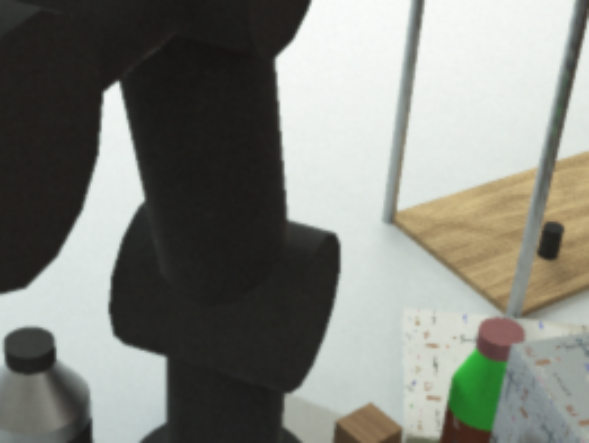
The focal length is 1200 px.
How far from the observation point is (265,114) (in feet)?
1.906

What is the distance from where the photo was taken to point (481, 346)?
74.9 centimetres

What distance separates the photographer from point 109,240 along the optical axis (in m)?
1.075

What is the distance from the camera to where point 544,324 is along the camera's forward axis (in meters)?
0.998

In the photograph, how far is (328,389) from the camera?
0.926m
